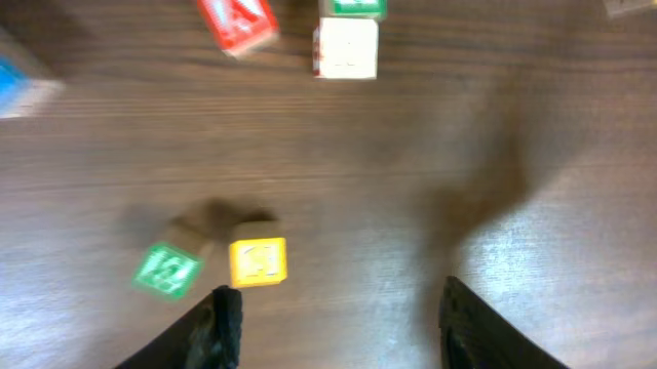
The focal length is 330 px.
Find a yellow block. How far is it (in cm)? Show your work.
Location: (259, 259)
Edges: (231, 264), (285, 260)
Span in the image = √((285 - 231)² + (264 - 260)²) = 54 px
Actual span ≈ 3.3 cm
Depth = focal length × actual span / span in the image = 330 × 3.3 / 54 = 20.2 cm
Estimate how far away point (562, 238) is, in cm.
28.2
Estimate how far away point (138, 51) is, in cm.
19.4
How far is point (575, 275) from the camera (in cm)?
29.5
